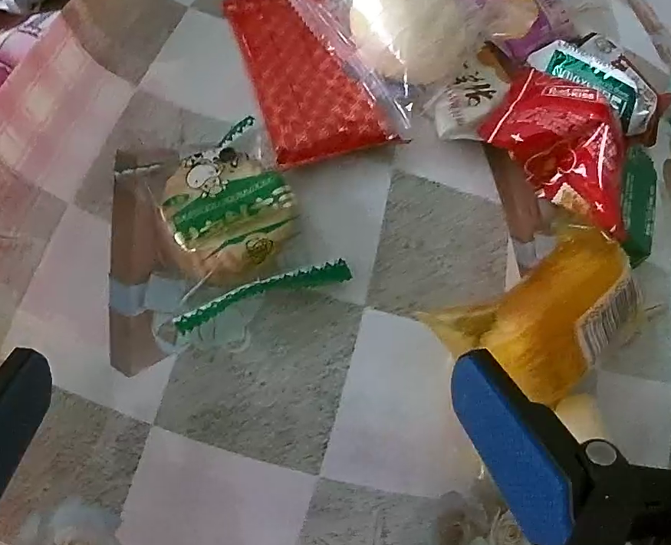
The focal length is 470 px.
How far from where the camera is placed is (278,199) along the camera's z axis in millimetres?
168

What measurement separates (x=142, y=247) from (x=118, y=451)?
7.8cm

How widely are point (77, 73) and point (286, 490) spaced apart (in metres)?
0.186

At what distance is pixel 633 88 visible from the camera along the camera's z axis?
0.194m

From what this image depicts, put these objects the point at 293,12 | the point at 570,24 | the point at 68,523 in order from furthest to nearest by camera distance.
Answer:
the point at 570,24 > the point at 293,12 > the point at 68,523

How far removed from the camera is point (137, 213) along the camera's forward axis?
173 millimetres

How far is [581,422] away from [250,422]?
0.125m

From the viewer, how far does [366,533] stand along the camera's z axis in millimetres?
153

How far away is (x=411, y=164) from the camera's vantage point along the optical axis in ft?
0.689

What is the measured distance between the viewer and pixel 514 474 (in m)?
0.086

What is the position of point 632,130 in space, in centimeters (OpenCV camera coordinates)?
(16.0, -6.7, 20.5)

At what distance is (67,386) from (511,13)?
28.2 cm

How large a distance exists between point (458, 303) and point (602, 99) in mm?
112

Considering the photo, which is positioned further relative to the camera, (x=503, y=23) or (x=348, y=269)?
(x=503, y=23)

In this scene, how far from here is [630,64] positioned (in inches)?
10.05

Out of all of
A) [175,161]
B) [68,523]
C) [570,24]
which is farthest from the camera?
[570,24]

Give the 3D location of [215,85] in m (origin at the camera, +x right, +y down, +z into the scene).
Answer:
(-0.054, -0.087, 0.202)

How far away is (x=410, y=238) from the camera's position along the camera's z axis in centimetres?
19.7

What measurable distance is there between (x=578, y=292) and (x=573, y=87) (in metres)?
0.097

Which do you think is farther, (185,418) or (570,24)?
(570,24)

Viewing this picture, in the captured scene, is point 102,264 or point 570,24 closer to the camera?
point 102,264

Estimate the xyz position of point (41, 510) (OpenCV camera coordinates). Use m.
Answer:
(-0.098, 0.090, 0.129)

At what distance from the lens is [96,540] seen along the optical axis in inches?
5.16
